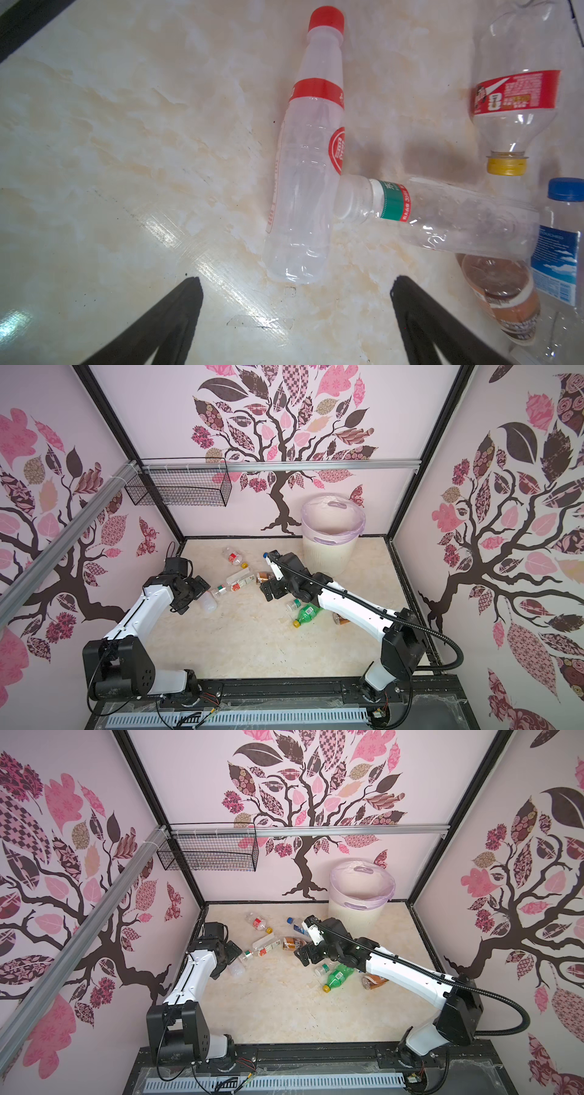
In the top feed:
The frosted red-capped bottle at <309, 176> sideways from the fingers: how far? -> Should be 1.2 cm right.
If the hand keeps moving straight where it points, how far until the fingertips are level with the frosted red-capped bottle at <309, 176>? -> Approximately 7.3 cm.
